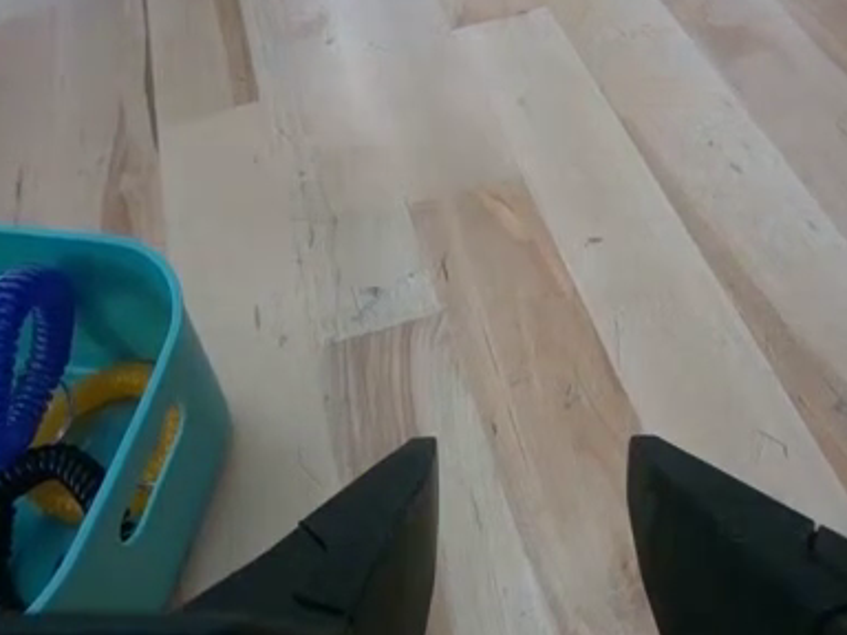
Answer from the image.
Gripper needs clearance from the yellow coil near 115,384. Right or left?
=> Right.
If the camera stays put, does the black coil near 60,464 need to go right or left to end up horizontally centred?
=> Right.
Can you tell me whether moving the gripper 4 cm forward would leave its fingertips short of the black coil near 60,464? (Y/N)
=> Y.
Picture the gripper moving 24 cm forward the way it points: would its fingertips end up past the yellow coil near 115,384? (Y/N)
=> Y.
